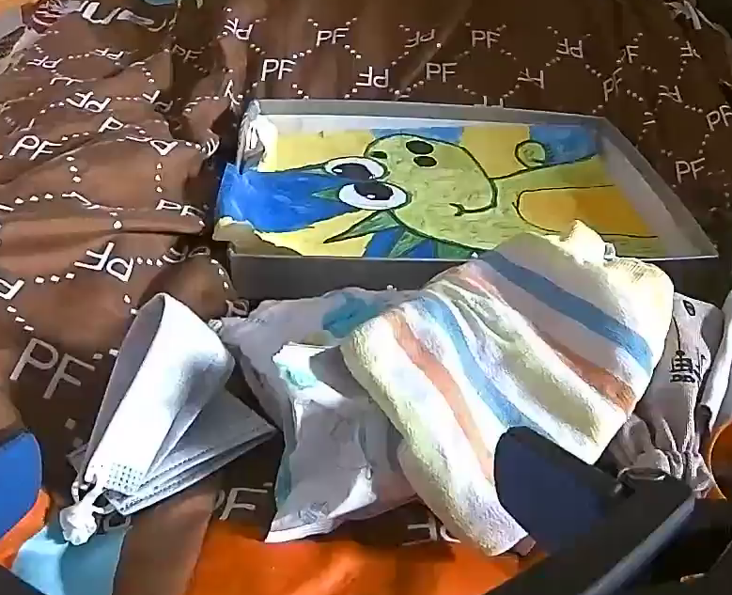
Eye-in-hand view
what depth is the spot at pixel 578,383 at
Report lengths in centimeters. 30.2 cm.
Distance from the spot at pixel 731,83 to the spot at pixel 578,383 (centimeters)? 63.9 cm.
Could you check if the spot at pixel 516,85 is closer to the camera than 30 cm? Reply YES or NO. NO.
